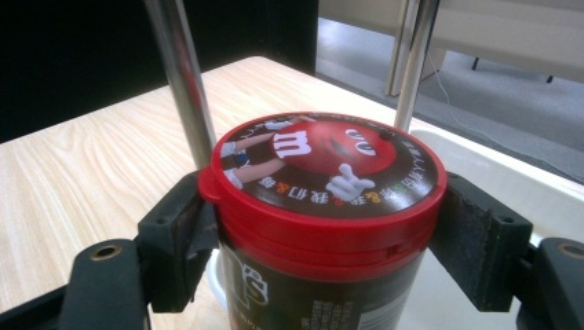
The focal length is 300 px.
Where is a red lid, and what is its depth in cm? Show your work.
Position in the image: (324, 171)
Opposite edges: (201, 175), (438, 201)
Apparent size = √((438 - 201)² + (201 - 175)²) = 238 px
Physical size ≈ 6.1 cm
Depth = focal length · physical size / apparent size = 300 · 6.1 / 238 = 7.7 cm
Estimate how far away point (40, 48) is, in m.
0.594
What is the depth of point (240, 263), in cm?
7.3
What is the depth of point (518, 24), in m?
1.215
